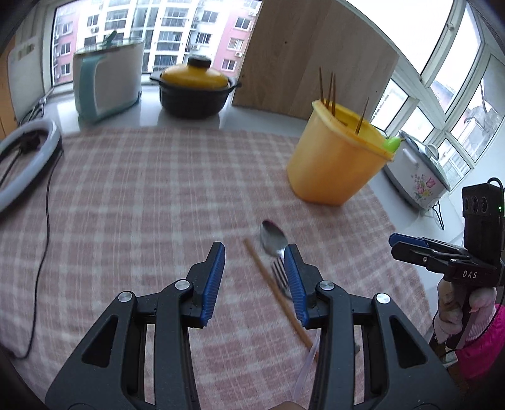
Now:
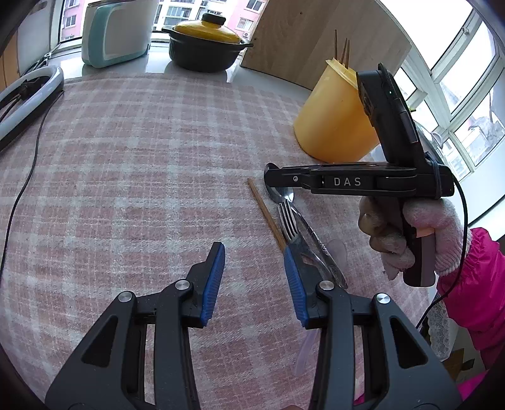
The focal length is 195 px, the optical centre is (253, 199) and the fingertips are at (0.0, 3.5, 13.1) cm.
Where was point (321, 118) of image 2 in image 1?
[311, 166]
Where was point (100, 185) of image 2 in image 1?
[115, 255]
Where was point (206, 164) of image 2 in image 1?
[206, 228]
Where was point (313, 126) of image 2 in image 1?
[304, 173]
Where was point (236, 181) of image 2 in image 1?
[234, 242]
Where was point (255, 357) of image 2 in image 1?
[259, 386]
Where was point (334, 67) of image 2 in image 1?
[320, 113]
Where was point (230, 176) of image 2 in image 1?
[229, 238]
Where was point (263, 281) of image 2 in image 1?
[263, 327]
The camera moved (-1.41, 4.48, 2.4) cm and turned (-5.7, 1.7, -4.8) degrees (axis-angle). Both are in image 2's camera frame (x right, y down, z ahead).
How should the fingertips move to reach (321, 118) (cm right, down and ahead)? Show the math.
In image 1: (311, 166)
Lens distortion: too large to triangulate
Estimated depth: about 24.2 cm
Right of the camera: about 9.4 cm
Down from the camera: about -11.1 cm
From the fingertips = (right, down, depth) - fingertips = (9.4, -11.1, 24.2) - (0.0, 3.5, 13.1) = (9.4, -14.6, 11.1) cm
Between the fingers? no
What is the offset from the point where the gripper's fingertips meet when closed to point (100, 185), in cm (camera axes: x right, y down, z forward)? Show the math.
In image 1: (115, 255)
Lens distortion: too large to triangulate
Estimated depth: about 14.1 cm
Right of the camera: about -14.4 cm
Down from the camera: about -1.3 cm
From the fingertips = (right, down, depth) - fingertips = (-14.4, -1.3, 14.1) - (0.0, 3.5, 13.1) = (-14.4, -4.8, 1.0) cm
Between the fingers? no
